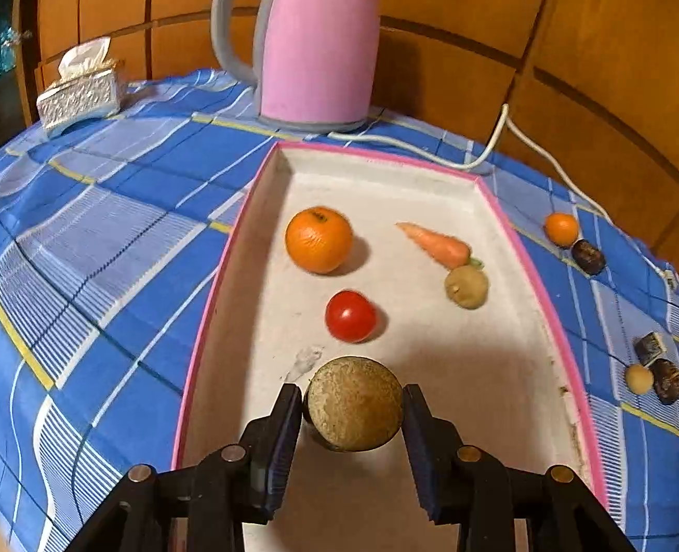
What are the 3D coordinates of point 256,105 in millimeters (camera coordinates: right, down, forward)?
(-100, -209, 341)

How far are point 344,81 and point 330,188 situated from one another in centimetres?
15.3

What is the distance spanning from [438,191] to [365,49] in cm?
18.9

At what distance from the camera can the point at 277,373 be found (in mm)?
145

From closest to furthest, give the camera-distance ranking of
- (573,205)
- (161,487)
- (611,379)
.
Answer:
1. (161,487)
2. (611,379)
3. (573,205)

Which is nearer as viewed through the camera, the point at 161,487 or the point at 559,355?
the point at 161,487

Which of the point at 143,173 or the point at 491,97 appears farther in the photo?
the point at 491,97

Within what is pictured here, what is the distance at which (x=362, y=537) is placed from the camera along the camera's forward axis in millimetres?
98

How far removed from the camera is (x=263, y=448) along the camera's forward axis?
73 millimetres

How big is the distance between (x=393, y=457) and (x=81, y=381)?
0.164 meters

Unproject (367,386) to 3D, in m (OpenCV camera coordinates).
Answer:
(0.009, 0.038, 0.105)

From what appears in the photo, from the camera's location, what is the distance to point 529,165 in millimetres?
422

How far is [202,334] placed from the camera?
12.1 cm

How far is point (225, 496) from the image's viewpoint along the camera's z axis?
5.4 cm

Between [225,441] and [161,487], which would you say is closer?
[161,487]

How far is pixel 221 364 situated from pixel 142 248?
0.397 feet

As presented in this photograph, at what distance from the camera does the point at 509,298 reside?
0.203 metres

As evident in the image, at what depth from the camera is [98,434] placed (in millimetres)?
107

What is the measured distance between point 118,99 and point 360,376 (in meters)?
0.616

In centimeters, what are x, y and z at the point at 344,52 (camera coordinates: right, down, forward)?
(0.4, -24.3, 28.4)

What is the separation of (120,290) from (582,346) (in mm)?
337

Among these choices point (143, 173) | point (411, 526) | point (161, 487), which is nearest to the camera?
point (161, 487)

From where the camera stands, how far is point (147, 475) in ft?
0.190
